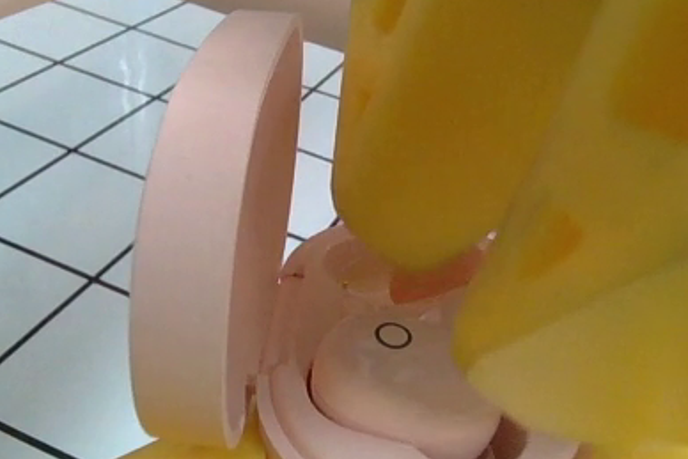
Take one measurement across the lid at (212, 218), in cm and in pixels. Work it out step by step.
Actual size ≈ 4.8 cm
Opposite edges: (181, 439), (242, 13)
Size in the image = √((242 - 181)² + (439 - 13)²) = 430 px
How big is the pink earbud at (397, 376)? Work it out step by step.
Actual size ≈ 2.1 cm
Opposite edges: (320, 346), (498, 416)
Size in the image = √((498 - 320)² + (416 - 346)²) = 191 px
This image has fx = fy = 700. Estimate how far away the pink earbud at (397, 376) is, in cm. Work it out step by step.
Depth = focal length × actual size / size in the image = 700 × 2.1 / 191 = 7.7 cm
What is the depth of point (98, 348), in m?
0.374
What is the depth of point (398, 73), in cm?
7.7
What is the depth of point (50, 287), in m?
0.403
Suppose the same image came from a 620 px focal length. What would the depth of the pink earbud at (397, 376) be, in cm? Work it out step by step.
Depth = focal length × actual size / size in the image = 620 × 2.1 / 191 = 6.8 cm
